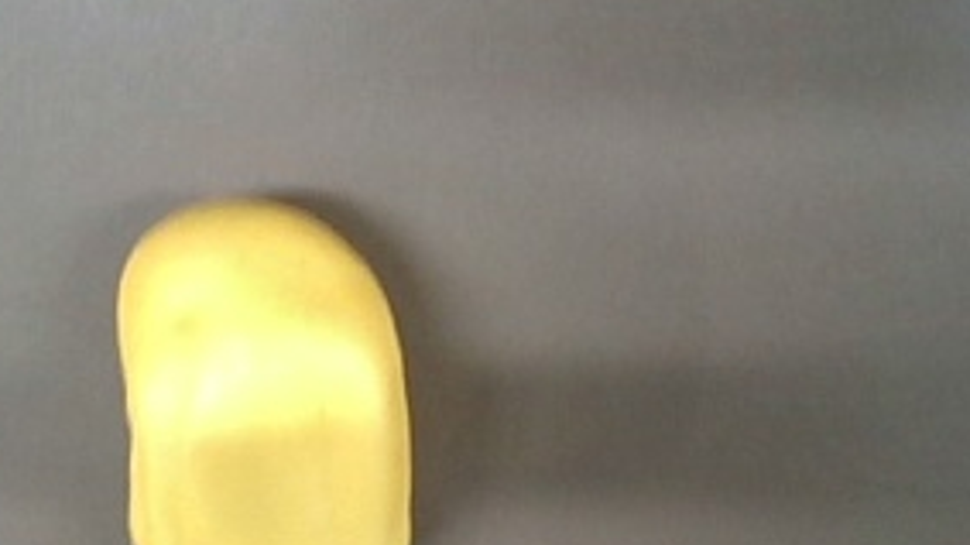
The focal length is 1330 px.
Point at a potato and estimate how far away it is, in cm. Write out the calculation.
Position in the image: (262, 426)
Opposite edges: (130, 439), (414, 423)
Span in pixels = sqrt((414 - 130)^2 + (439 - 423)^2) = 284 px
Real span ≈ 5.4 cm
Distance from the camera = focal length * real span / span in pixels = 1330 * 5.4 / 284 = 25.3 cm
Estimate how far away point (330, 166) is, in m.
0.275
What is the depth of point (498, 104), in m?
0.271
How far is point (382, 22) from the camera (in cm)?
26.7
